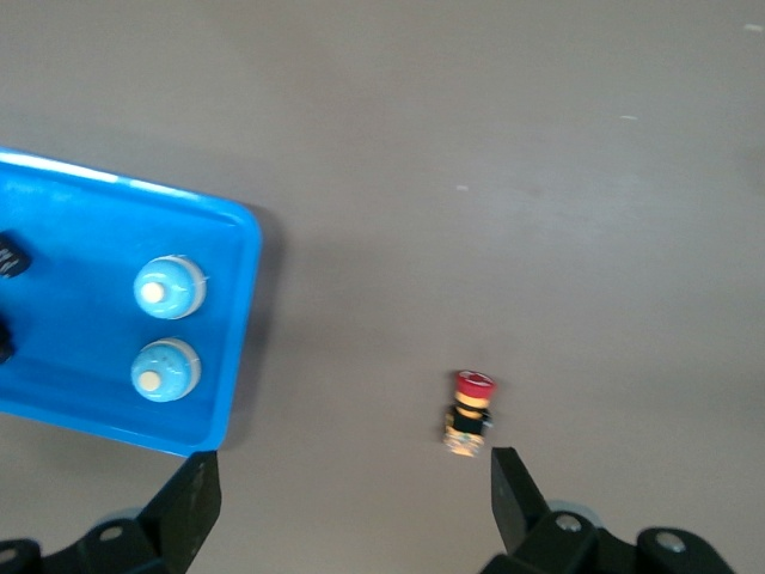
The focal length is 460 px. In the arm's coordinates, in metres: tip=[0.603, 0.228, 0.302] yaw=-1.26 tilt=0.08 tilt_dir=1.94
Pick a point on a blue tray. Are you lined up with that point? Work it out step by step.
Blue tray: pixel (89, 226)
Going straight down, the gripper lands at: (395, 311)
Offset right in the image ≈ -0.311 m
Offset up in the image ≈ 0.088 m
Image right, in the arm's axes = (cos(yaw), sin(yaw)) = (cos(-1.26), sin(-1.26)) = (0.306, -0.952)
Image up, in the arm's axes = (-sin(yaw), cos(yaw)) = (0.952, 0.306)
Move = offset right * image right + offset up * image up = -0.311 * (0.306, -0.952) + 0.088 * (0.952, 0.306) = (-0.011, 0.323) m
New position = tip + move = (0.603, 0.228) + (-0.011, 0.323) = (0.592, 0.551) m
Length of the move = sqrt((-0.011)^2 + 0.323^2) = 0.323 m
Lined up (within 0.02 m)? 0.323 >= 0.02, so no
